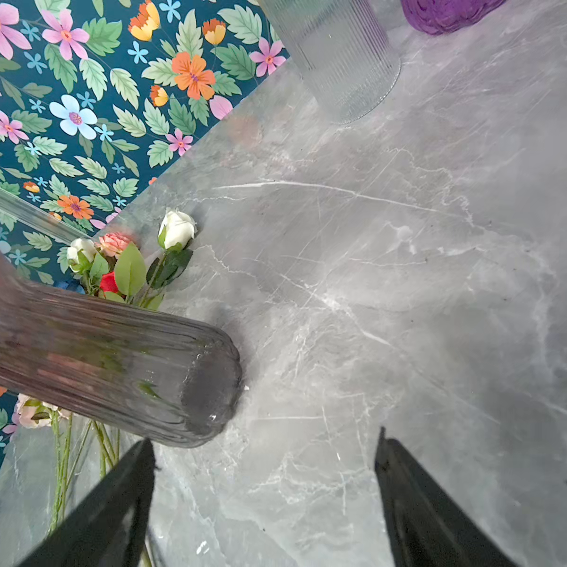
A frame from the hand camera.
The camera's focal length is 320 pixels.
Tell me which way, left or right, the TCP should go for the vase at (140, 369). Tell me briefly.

Left!

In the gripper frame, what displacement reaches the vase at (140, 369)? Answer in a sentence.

Move 3.5 in left, 3.0 in down and 4.6 in forward.

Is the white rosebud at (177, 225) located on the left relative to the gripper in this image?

yes

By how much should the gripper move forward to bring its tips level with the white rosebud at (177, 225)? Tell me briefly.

Something like 14.1 in.

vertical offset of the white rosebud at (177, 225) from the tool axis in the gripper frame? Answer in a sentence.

It's 2.1 in down in the gripper's frame.

